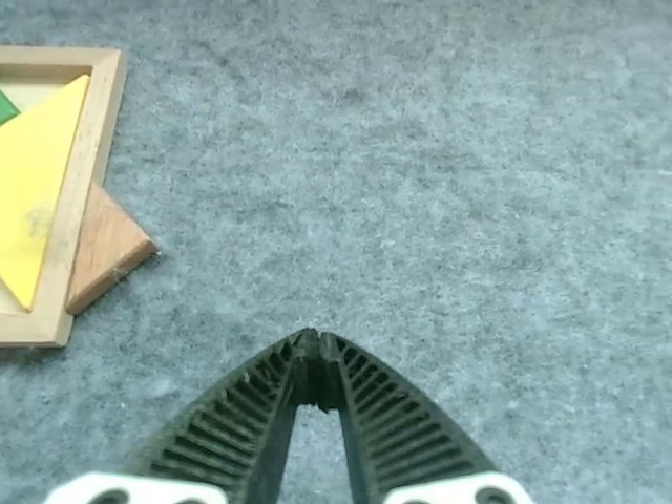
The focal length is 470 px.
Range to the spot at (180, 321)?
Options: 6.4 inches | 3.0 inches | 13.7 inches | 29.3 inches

6.4 inches

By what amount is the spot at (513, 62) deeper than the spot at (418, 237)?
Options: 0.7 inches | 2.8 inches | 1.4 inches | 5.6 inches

1.4 inches

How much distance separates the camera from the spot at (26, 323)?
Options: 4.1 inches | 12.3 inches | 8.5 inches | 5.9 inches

5.9 inches

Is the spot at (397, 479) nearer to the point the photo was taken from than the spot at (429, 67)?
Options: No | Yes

Yes

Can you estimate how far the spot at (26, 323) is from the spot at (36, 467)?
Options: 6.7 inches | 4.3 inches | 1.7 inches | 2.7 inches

1.7 inches

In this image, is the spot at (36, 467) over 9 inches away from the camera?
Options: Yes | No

No

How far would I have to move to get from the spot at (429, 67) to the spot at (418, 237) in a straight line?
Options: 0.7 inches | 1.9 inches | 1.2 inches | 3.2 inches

3.2 inches

